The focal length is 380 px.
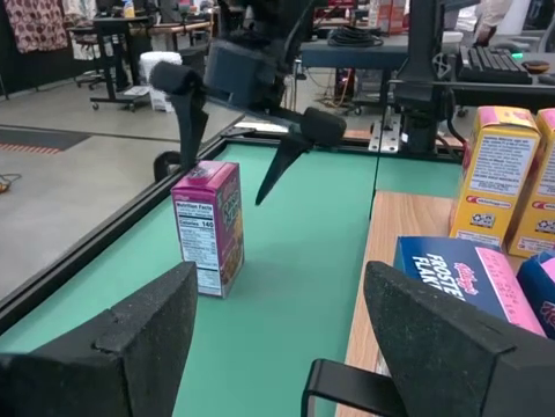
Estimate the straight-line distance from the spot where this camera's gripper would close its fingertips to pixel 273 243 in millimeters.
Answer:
351

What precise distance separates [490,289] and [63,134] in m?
3.32

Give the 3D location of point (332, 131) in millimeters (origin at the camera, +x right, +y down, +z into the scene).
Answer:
(47, -67, 331)

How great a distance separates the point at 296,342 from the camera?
332mm

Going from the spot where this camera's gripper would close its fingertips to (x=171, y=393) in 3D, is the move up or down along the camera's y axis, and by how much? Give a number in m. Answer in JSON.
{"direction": "down", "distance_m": 0.021}

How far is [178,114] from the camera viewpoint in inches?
13.45

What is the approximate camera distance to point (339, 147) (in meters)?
0.71

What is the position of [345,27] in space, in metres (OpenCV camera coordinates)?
(0.173, -0.468, 0.984)

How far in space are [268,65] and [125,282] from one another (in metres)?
0.27

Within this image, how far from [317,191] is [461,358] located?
0.51 metres

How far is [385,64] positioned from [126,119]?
277.9 cm

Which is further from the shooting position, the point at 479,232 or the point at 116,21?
the point at 116,21

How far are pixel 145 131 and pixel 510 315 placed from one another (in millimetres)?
3064

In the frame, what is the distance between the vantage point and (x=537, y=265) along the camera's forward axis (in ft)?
0.52

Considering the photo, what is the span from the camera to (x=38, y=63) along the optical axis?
148.72 inches

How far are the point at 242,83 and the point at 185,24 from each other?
3.56m

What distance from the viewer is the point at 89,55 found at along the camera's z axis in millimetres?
3620

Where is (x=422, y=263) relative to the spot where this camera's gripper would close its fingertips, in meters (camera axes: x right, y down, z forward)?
(0.057, 0.002, 0.047)

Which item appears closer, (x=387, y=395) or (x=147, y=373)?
(x=147, y=373)

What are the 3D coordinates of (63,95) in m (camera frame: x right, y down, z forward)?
(-2.293, -1.208, 3.823)

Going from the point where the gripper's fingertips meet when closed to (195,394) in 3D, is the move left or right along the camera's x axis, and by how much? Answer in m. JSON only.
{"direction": "left", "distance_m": 0.065}

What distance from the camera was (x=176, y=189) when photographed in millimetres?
328

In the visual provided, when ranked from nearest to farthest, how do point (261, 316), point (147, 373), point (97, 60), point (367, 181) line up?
point (147, 373) → point (261, 316) → point (367, 181) → point (97, 60)

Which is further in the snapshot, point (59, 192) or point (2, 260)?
point (59, 192)

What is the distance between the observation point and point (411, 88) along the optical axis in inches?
23.64

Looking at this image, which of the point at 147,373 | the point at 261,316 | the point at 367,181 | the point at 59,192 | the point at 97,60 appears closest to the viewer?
the point at 147,373

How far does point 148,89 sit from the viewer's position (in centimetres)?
339.5
